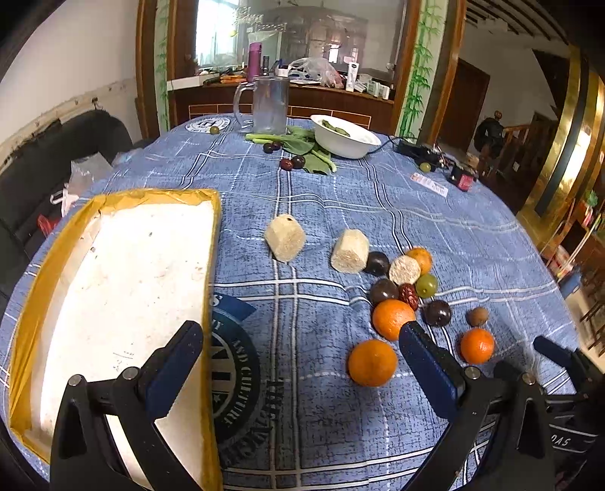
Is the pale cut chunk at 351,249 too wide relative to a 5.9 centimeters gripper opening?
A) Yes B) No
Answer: B
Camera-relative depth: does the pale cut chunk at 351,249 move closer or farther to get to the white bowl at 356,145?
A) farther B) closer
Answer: A
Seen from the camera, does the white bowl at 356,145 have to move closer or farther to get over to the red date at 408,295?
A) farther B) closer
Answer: B
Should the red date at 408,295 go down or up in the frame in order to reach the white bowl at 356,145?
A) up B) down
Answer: A
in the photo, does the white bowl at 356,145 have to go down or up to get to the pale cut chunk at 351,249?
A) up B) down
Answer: B
